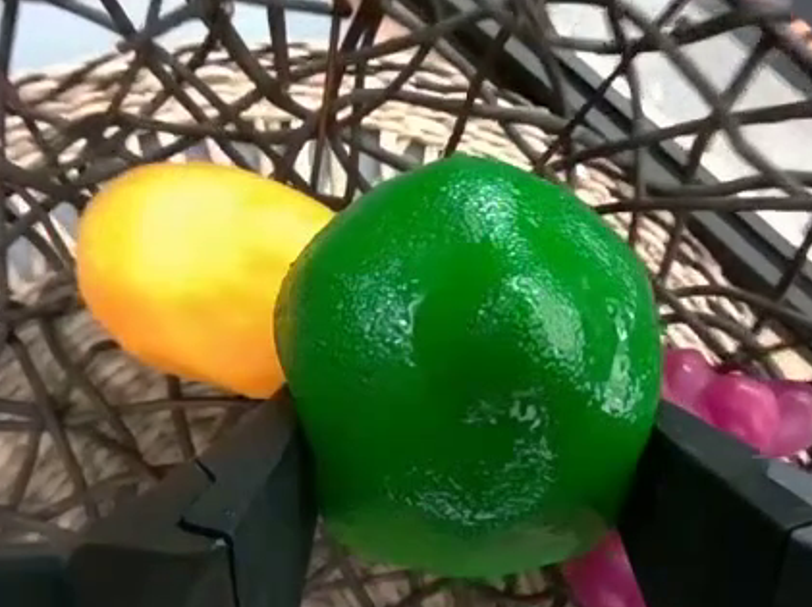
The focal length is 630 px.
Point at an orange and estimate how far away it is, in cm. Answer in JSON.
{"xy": [180, 274], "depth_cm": 13.3}
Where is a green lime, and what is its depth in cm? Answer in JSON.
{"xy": [469, 419], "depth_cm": 7.6}
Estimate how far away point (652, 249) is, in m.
0.226
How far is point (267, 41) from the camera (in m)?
0.221
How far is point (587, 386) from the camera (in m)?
0.076
